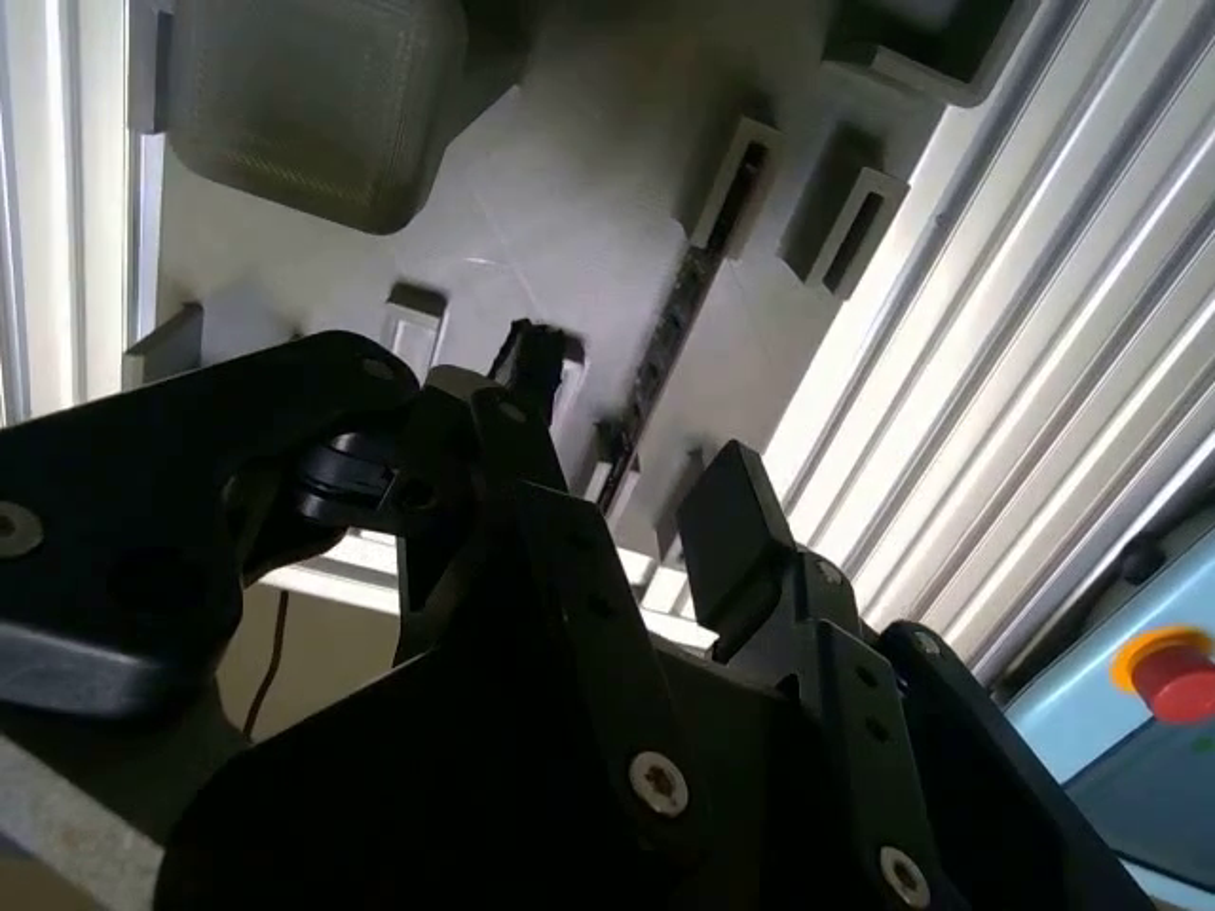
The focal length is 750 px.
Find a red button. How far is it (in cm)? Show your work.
Position in the image: (1174, 678)
Edge pixels: (1173, 646), (1173, 722)
Size in the image = 722 - 646 = 76 px
Real size ≈ 2.8 cm
Distance from the camera = focal length · real size / size in the image = 750 · 2.8 / 76 = 27.6 cm
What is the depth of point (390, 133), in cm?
8.6
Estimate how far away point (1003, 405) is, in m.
0.271
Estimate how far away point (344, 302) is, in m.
0.237
